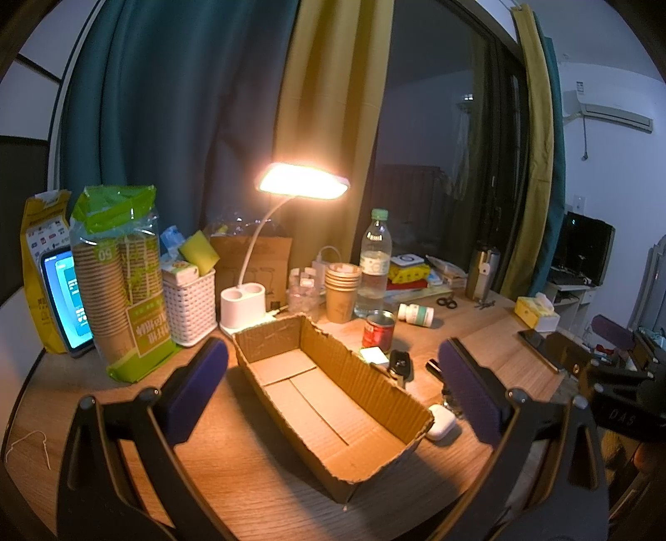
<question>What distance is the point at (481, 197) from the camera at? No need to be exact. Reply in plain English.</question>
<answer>The point at (481, 197) sits about 1181 millimeters away.</answer>
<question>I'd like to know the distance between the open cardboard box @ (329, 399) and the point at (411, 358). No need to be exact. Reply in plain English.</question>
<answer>I'd say 183 millimeters.</answer>
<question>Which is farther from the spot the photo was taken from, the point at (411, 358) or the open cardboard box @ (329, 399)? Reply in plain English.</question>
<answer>It would be the point at (411, 358).</answer>
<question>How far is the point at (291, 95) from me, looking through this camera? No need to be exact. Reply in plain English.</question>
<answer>Approximately 449 millimeters.</answer>
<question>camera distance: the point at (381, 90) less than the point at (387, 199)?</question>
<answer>Yes</answer>
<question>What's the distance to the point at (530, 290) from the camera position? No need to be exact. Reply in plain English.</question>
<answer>It's 981 millimeters away.</answer>
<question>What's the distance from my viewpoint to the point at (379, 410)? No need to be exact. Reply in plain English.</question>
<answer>About 283 millimeters.</answer>
